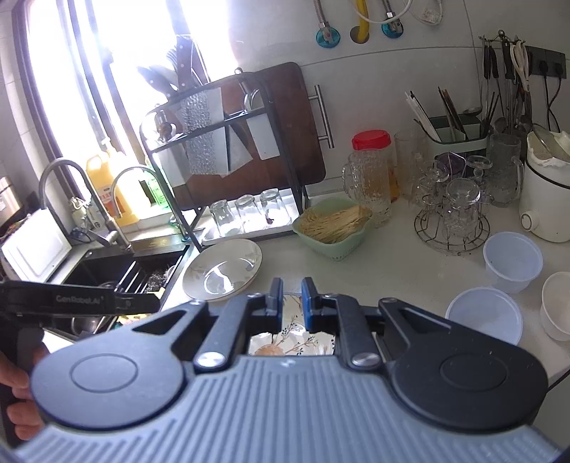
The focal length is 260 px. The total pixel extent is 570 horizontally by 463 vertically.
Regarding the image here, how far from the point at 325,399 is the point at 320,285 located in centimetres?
43.9

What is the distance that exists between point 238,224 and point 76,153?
0.95 meters

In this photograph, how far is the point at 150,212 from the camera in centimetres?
92.0

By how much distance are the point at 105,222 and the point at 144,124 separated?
460 mm

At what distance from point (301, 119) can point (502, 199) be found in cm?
51.6

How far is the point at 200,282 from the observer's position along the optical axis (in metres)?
0.55

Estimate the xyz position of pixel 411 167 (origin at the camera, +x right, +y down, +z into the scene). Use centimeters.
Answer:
(28.1, -11.7, 54.0)

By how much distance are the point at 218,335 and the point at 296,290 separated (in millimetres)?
424

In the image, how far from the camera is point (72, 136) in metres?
0.87

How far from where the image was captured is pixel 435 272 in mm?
405

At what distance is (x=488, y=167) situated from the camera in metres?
0.39

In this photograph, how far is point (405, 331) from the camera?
0.06 meters

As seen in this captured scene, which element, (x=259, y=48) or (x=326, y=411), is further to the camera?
(x=259, y=48)

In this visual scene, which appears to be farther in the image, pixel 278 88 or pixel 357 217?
pixel 278 88

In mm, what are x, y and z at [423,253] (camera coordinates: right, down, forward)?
(260, 66, 454)

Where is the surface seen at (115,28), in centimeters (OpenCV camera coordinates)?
(-57.6, -63.7, 55.5)

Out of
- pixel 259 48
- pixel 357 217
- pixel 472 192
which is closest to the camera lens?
pixel 472 192

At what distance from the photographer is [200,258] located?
1.938 feet

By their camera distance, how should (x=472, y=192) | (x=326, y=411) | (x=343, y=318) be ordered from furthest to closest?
(x=472, y=192) > (x=343, y=318) > (x=326, y=411)

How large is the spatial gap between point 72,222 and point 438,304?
1.50 meters

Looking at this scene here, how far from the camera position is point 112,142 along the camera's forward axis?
828 millimetres

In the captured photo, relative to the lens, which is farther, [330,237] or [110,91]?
[110,91]

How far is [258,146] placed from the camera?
0.52m
